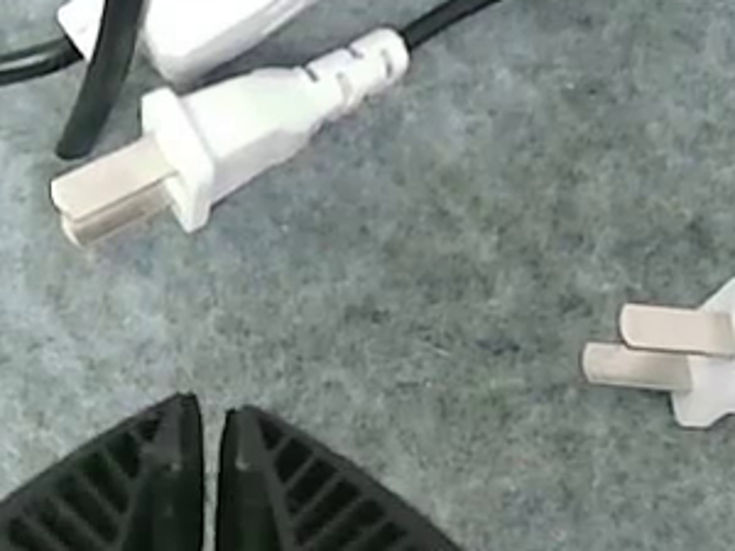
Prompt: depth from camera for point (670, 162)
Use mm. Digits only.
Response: 169

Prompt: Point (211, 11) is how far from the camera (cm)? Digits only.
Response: 13.4

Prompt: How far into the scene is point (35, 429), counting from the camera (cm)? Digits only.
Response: 15.8

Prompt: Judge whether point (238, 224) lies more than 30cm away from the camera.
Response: No.

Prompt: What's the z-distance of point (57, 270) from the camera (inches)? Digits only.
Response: 6.2

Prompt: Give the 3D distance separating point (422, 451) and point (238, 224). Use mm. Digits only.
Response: 43

